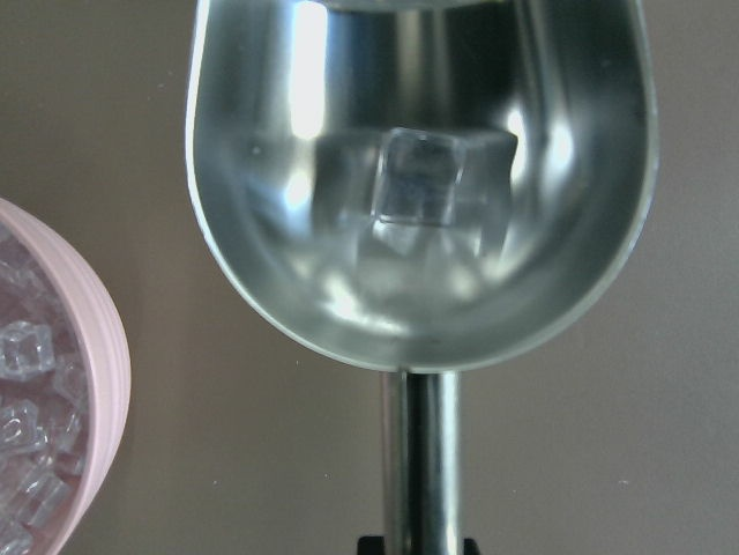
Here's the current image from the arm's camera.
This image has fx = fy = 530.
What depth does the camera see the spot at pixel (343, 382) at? 297 mm
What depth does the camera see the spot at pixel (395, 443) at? 79 mm
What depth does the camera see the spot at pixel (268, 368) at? 298 mm
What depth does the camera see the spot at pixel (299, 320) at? 98 mm
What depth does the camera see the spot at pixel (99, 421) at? 207 mm
